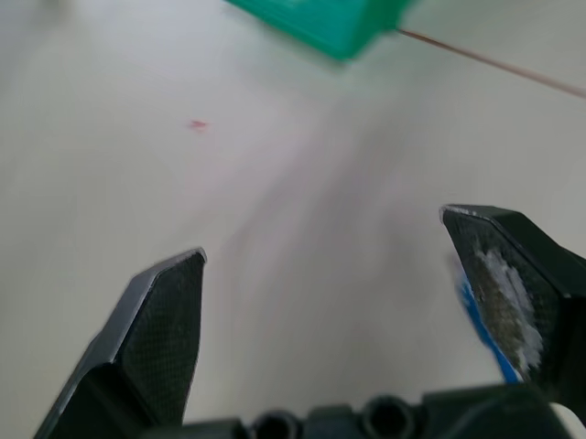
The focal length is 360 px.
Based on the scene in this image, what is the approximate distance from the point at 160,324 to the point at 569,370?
77 millimetres

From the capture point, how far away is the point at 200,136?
0.219m

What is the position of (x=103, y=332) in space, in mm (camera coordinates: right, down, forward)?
(-34, 21, 66)

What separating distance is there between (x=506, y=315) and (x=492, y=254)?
0.013m

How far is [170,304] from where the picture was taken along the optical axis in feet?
0.265

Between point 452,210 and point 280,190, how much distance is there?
0.116 m

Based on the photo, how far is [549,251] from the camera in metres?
0.066

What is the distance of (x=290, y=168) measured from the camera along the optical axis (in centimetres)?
20.7

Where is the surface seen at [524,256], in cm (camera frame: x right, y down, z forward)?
(4.4, 0.7, 6.7)

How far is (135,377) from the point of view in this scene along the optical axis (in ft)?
0.209

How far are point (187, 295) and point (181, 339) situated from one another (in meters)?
0.012

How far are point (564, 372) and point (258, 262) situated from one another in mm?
135

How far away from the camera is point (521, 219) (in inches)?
2.97

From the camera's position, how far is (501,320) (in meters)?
0.076

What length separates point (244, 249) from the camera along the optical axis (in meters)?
0.185

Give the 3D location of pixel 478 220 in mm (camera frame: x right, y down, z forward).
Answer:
(43, 0, 82)

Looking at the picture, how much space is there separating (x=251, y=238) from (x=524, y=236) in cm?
13.5

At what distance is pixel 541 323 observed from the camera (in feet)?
0.207
